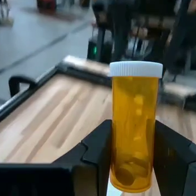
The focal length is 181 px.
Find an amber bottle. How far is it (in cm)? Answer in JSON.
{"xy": [132, 129], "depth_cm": 8.5}
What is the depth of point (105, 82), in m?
0.731
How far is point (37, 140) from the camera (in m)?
0.462
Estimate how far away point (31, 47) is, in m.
3.083
